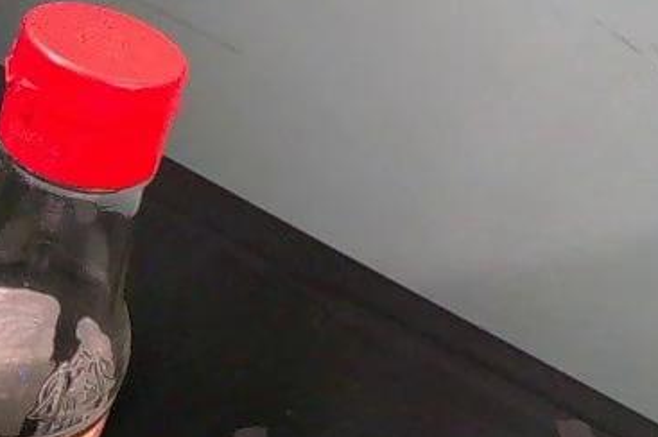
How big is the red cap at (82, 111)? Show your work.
Real size ≈ 3.5 cm
Edge pixels: (59, 184), (115, 11)
Apparent size = √((115 − 59)² + (184 − 11)²) = 182 px
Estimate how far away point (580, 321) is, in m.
0.73
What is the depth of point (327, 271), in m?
0.39
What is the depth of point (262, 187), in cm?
75.7
